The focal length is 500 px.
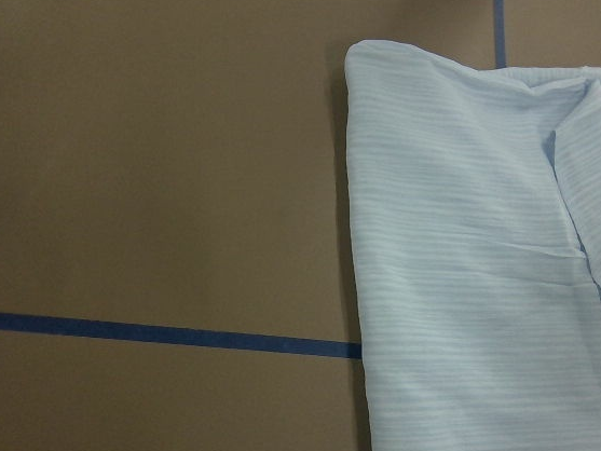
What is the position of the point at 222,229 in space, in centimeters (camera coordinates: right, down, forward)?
(-5.1, 0.3, 33.2)

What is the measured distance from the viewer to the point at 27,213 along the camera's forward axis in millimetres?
313

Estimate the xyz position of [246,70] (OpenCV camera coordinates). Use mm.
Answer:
(-39, -113, 372)

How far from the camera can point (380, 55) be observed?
393mm

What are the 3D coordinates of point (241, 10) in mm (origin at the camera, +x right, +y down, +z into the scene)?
(-45, -164, 387)

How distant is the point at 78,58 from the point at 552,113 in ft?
1.205

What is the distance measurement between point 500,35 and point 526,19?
34 millimetres

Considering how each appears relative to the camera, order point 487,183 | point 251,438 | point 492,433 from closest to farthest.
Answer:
1. point 251,438
2. point 492,433
3. point 487,183

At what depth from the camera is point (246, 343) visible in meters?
0.313

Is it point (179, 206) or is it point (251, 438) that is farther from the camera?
point (179, 206)

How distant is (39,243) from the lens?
0.309 meters

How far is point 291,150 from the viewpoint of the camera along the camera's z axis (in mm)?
358

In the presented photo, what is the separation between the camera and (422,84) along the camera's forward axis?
394 mm

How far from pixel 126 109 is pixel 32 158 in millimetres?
67

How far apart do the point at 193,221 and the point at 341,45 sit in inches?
7.19

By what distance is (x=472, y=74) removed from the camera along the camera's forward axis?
402 mm

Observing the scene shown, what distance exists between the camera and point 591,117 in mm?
417

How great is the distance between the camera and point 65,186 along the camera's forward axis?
322 millimetres

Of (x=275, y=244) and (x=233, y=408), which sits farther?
(x=275, y=244)

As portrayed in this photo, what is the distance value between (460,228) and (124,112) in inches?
9.75

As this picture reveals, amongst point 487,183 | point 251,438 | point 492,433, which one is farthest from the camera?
point 487,183

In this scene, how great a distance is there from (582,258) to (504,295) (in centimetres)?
7.7
